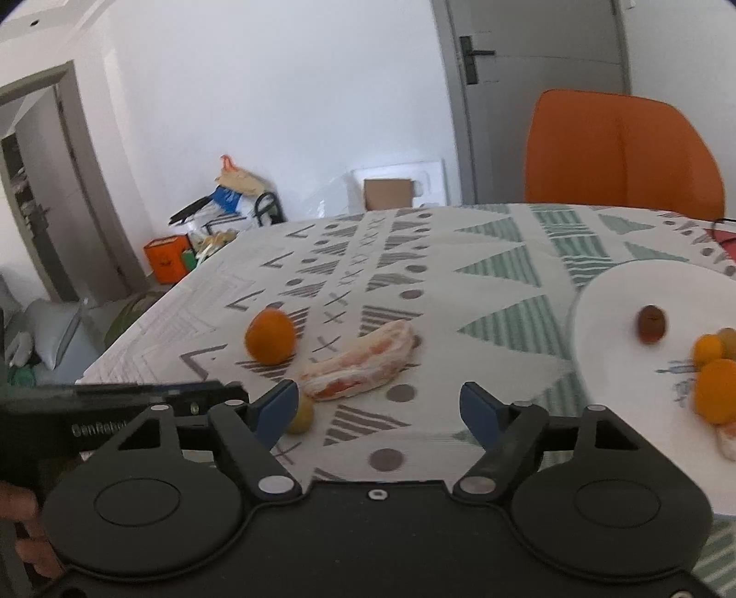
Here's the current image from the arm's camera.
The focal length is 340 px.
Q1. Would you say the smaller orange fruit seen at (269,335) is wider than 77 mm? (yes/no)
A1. no

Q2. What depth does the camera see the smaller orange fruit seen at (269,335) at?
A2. 24.1 cm

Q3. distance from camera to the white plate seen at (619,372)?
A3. 16.6 cm

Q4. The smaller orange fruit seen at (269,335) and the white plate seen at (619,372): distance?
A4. 23.7 cm

